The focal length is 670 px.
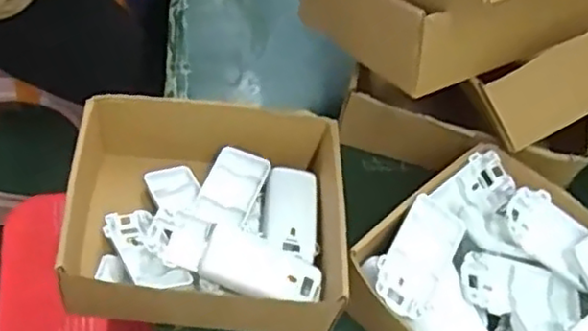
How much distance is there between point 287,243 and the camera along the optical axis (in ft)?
1.772

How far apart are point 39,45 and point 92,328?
0.561 metres

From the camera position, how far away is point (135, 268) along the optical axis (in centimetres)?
51.3

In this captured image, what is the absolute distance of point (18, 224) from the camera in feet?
2.612

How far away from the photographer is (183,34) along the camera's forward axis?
2.392ft

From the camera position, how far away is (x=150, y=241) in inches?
20.44

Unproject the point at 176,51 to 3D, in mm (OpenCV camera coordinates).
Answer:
(-124, -117, 694)

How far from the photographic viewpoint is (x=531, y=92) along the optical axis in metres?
0.550

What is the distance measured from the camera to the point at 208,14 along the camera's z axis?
0.754 meters

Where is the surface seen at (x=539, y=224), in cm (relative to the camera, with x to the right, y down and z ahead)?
(18.7, 4.7, 54.7)

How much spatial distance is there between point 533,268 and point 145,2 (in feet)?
2.676

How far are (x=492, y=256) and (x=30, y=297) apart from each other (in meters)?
0.508

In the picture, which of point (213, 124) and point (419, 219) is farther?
point (213, 124)

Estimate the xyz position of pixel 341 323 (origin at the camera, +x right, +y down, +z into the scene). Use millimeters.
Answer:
(35, 124, 525)

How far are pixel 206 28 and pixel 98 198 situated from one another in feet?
0.844

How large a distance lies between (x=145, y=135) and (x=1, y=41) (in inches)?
25.20

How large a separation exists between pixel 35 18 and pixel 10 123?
1.910 feet

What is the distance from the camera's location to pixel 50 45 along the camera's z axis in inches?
43.76

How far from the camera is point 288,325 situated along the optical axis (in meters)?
0.499

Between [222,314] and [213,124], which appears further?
[213,124]
